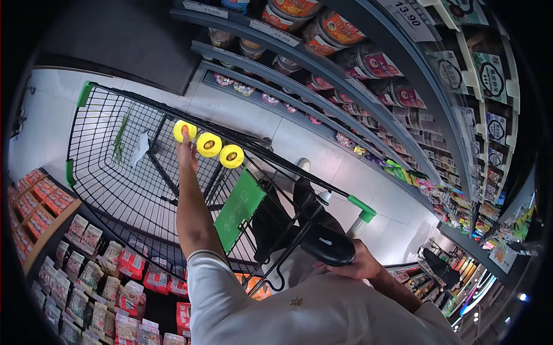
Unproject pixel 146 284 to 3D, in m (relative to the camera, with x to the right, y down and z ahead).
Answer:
(-0.918, 0.730, 0.798)

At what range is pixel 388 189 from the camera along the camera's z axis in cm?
165.9

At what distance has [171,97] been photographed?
34.04 inches

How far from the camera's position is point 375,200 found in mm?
1689

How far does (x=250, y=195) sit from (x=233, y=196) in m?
0.111

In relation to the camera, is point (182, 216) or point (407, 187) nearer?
point (182, 216)

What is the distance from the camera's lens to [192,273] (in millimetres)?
238

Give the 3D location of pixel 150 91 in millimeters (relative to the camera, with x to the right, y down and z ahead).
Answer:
(-826, -567, 814)

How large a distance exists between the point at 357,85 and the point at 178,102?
3.338 feet

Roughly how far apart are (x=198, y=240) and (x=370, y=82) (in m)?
0.510

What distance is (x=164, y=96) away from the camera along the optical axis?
844mm

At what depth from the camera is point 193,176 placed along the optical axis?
0.468 metres

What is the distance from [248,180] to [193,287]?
1.297 feet

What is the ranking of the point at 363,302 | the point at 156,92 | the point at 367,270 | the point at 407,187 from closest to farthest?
1. the point at 363,302
2. the point at 367,270
3. the point at 156,92
4. the point at 407,187

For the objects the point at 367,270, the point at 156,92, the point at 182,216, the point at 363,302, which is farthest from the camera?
the point at 156,92

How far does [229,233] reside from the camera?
22.11 inches

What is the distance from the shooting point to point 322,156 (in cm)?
136.7

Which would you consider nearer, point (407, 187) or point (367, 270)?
point (367, 270)

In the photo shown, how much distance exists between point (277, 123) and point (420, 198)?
7.487 ft

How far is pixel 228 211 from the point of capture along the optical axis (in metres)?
0.601

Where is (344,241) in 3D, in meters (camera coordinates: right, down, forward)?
(0.118, 0.112, 0.289)

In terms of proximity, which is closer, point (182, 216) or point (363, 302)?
point (363, 302)

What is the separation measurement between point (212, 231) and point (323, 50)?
42.9cm
